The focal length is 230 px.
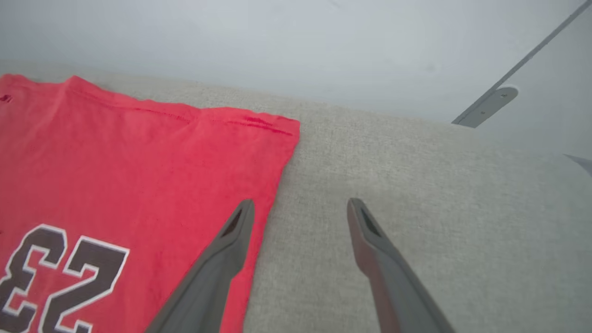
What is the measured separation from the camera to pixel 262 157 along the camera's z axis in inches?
9.30

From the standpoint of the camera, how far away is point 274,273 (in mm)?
191

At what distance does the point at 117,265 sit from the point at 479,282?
12.37 inches

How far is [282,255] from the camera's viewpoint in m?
0.197

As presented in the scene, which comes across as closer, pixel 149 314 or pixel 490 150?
pixel 149 314

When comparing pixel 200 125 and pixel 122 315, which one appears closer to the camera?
pixel 122 315

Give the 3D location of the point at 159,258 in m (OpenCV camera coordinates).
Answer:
(-0.114, 0.079, 0.191)

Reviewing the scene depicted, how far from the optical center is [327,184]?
8.86 inches

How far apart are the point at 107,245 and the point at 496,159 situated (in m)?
0.403

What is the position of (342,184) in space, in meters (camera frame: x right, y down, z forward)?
(0.048, 0.018, 0.226)

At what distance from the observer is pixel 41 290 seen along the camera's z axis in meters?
0.171

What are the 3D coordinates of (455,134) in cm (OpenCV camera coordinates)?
(18.7, -3.7, 26.2)

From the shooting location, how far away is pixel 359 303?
18.5cm

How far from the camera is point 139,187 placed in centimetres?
21.8

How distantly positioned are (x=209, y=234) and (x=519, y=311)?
28.7cm

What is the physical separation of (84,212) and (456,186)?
0.362 meters

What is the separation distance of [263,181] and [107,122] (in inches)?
7.50

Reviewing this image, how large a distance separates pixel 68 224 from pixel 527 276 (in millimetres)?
428

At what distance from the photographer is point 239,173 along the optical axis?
0.228 meters

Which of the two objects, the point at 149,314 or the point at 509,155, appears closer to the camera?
the point at 149,314

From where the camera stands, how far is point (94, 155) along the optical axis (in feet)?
0.753
